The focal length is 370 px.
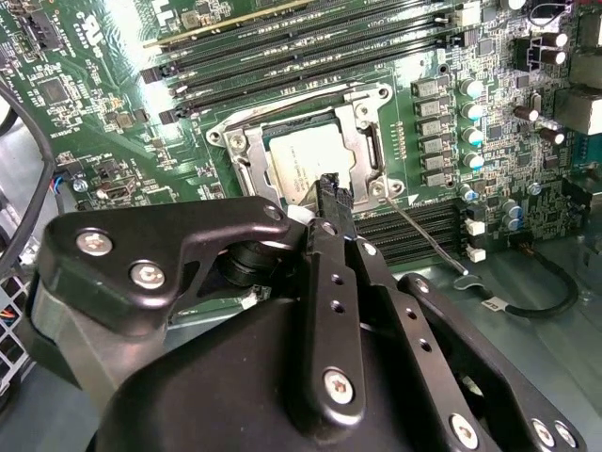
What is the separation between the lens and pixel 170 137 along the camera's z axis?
206 millimetres

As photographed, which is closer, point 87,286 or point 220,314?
point 87,286

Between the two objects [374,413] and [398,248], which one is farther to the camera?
[398,248]

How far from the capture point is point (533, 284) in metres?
0.217

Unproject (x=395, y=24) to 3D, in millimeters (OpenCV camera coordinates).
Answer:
(46, -96, 179)

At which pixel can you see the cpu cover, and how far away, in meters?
(366, 141), 0.202 meters

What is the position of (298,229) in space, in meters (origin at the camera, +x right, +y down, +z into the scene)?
(0.000, 0.002, 0.127)

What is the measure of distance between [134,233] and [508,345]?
192 mm

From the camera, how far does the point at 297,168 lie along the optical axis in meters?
0.207

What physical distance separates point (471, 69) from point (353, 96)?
63mm

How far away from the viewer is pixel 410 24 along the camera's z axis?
7.02 inches

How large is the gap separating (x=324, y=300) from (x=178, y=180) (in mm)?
160

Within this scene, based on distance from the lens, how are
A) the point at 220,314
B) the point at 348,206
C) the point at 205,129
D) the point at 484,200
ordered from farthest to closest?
the point at 220,314 > the point at 484,200 > the point at 205,129 > the point at 348,206

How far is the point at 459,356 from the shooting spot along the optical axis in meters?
0.101

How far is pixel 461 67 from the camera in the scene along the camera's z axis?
0.191m

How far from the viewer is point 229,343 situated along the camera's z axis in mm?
72

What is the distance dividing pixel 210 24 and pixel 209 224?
12.8cm

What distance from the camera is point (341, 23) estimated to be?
17.8 cm
